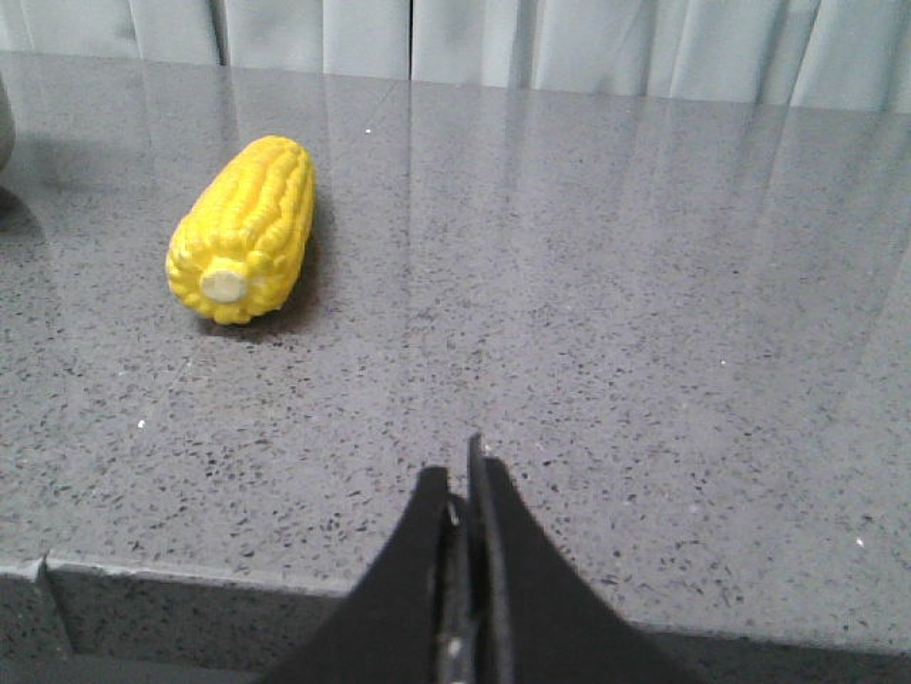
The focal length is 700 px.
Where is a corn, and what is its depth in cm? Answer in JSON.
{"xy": [235, 252], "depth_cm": 26.6}
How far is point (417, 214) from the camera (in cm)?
41.2
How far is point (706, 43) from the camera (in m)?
0.70
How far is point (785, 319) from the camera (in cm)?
32.4
